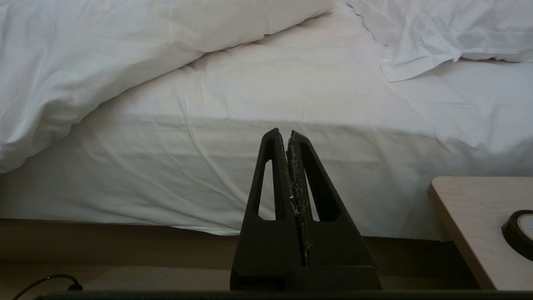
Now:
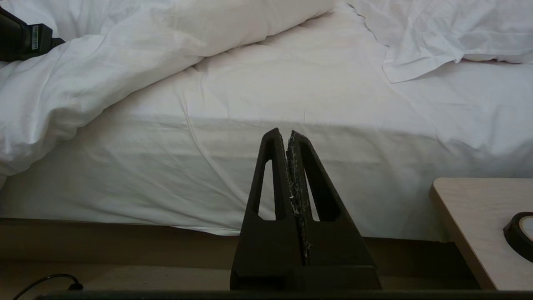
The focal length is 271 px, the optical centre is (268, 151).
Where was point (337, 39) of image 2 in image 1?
[335, 39]
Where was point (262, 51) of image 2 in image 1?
[261, 50]
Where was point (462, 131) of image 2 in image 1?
[460, 130]
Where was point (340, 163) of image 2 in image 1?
[339, 162]
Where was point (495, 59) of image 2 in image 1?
[493, 58]
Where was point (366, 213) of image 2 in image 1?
[365, 212]
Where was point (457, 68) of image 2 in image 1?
[455, 67]
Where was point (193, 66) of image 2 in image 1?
[191, 65]
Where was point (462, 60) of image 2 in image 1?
[460, 59]
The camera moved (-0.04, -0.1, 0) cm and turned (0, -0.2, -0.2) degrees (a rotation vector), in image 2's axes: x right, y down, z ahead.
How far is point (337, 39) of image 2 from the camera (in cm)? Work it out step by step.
Match in image 1: (335, 39)
Lens distortion: small
Without the rotation = (335, 39) rotated by (0, 0.2, 0.2) degrees = (336, 39)
Parallax in x = 336 - 337 = -1 px, too small to triangulate
Depth ≈ 58.1 cm
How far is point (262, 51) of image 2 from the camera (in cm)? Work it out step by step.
Match in image 1: (261, 50)
Lens distortion: small
Without the rotation = (261, 50) rotated by (0, 0.2, 0.2) degrees = (262, 50)
Parallax in y = 50 - 51 = -1 px, too small to triangulate
Depth ≈ 55.2 cm
